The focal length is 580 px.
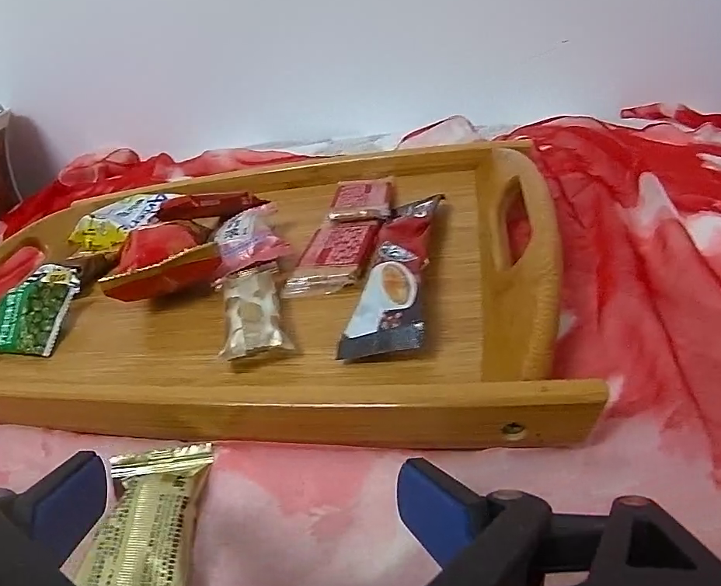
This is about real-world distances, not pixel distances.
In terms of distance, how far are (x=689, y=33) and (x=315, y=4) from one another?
0.414 m

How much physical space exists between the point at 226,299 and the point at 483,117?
1.455 feet

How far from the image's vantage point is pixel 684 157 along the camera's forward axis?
414 millimetres

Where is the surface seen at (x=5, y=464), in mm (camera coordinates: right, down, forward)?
(-164, 80, 225)

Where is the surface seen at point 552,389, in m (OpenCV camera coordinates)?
(0.063, 0.030, 0.180)

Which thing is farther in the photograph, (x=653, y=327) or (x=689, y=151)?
(x=689, y=151)

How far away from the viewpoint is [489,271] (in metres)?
0.272

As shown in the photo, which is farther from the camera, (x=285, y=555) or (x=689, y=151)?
(x=689, y=151)

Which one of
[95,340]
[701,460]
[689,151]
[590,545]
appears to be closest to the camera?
[590,545]

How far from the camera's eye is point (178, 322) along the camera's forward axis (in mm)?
290

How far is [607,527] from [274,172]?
375 mm

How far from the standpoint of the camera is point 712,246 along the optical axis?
0.918 feet

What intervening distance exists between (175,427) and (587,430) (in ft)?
0.507

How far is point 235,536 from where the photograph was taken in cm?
18.4

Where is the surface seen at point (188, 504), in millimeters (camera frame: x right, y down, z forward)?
(-59, 75, 190)

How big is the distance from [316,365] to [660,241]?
0.634ft

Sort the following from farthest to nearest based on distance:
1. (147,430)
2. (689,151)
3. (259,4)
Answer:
(259,4) → (689,151) → (147,430)

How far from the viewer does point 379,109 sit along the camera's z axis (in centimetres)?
62.9

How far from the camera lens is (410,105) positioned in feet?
2.039

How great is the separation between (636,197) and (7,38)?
0.758 m

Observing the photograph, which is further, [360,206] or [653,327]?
[360,206]

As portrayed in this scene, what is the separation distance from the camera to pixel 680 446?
0.583 feet

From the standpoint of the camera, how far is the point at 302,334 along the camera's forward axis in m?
0.261
